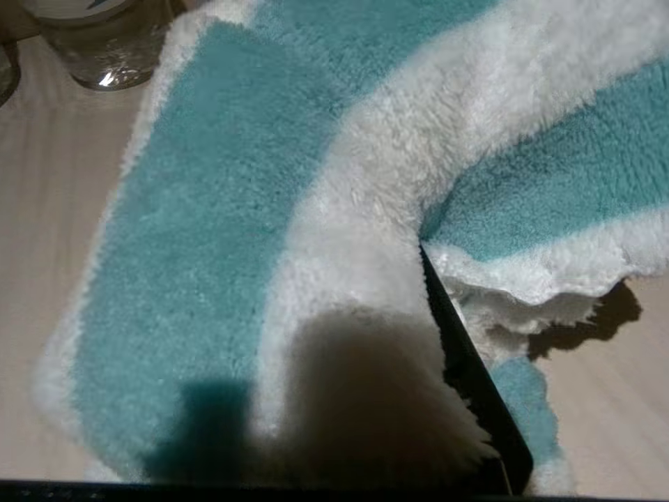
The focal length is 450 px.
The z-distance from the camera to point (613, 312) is 15 cm.
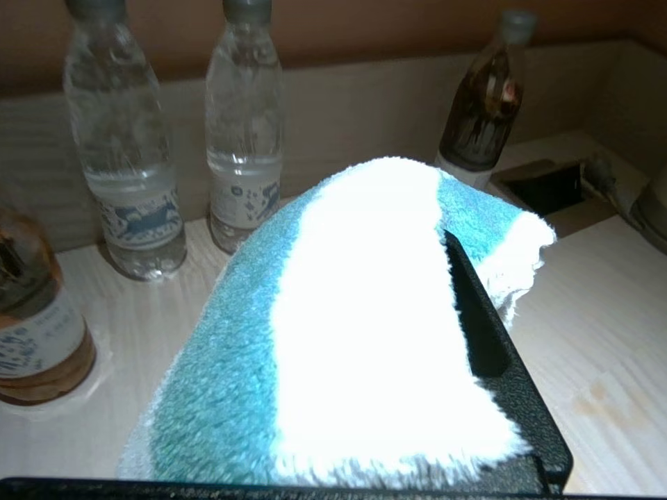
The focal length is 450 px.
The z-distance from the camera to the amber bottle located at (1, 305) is 27 cm.
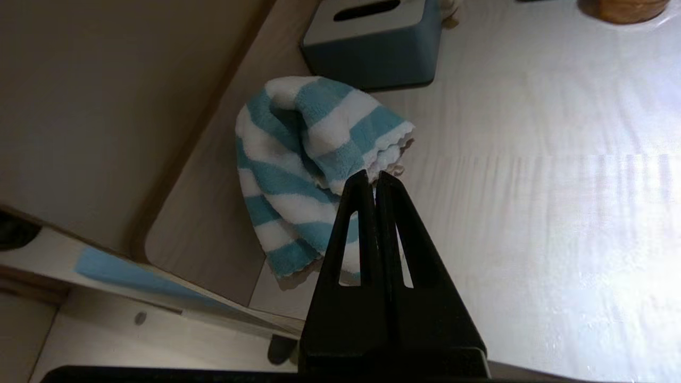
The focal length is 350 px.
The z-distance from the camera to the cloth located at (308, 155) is 33 cm.
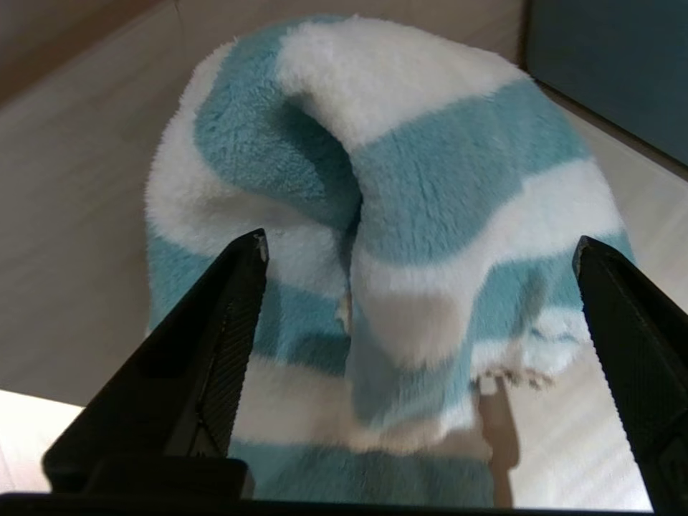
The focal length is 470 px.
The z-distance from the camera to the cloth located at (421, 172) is 11 cm.
